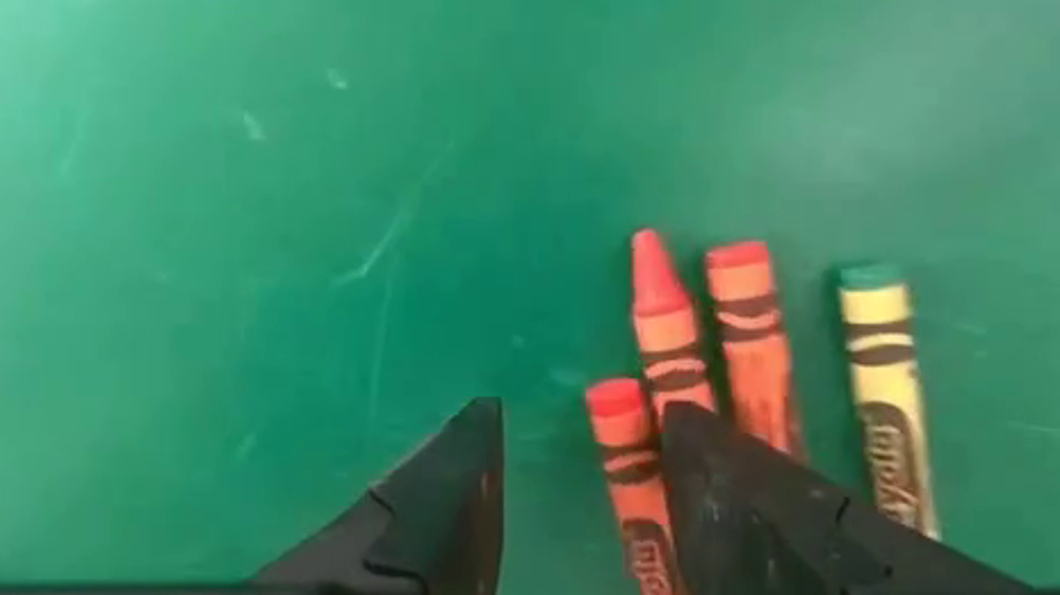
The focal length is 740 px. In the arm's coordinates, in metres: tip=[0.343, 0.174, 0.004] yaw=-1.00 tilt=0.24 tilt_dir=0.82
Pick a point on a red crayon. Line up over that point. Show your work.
Red crayon: pixel (646, 555)
Spot straight below the gripper: (587, 426)
Offset right in the image: about 0.010 m
Offset up in the image: about -0.020 m
Image right, in the arm's axes = (cos(yaw), sin(yaw)) = (cos(-1.00), sin(-1.00)) = (0.540, -0.841)
Image up, in the arm's axes = (-sin(yaw), cos(yaw)) = (0.841, 0.540)
Move = offset right * image right + offset up * image up = 0.010 * (0.540, -0.841) + (-0.020) * (0.841, 0.540) = (-0.011, -0.019) m
New position = tip + move = (0.343, 0.174) + (-0.011, -0.019) = (0.332, 0.155) m
Length of the move = sqrt((-0.011)^2 + (-0.019)^2) = 0.022 m
Lined up to begin with (within 0.02 m)? 0.022 >= 0.02, so no
